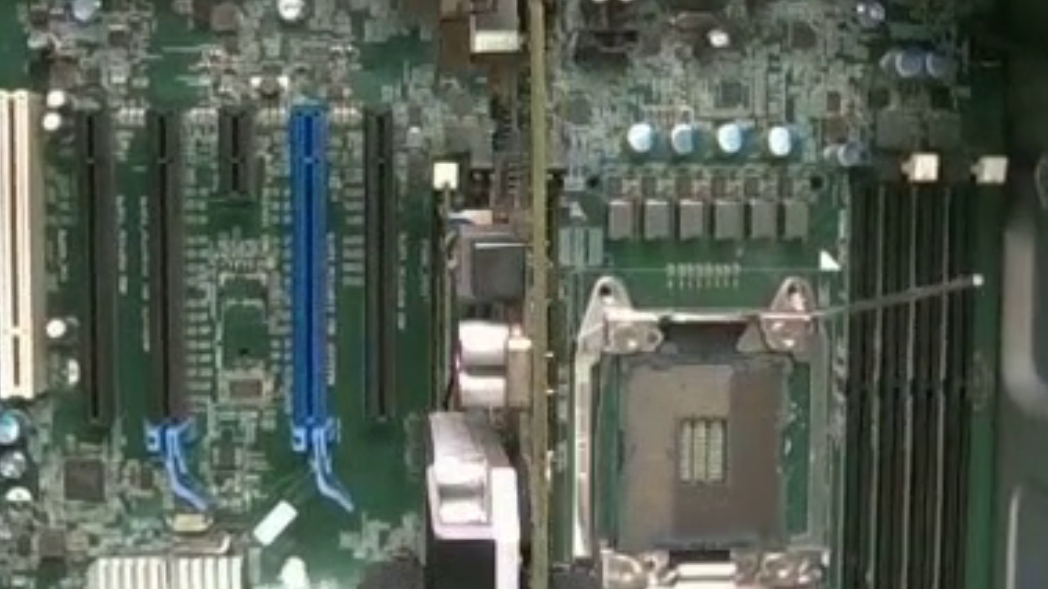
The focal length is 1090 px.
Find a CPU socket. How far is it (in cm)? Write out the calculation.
Pixel: (698, 452)
Edges: (567, 469), (827, 478)
Apparent span = √((827 - 567)² + (478 - 469)²) = 260 px
Physical span ≈ 7.9 cm
Depth = focal length · physical span / apparent span = 1090 · 7.9 / 260 = 33.1 cm
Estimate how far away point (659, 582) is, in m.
0.319
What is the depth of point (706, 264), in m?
0.322
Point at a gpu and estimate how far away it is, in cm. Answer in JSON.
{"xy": [479, 540], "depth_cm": 13.3}
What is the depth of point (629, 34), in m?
0.307
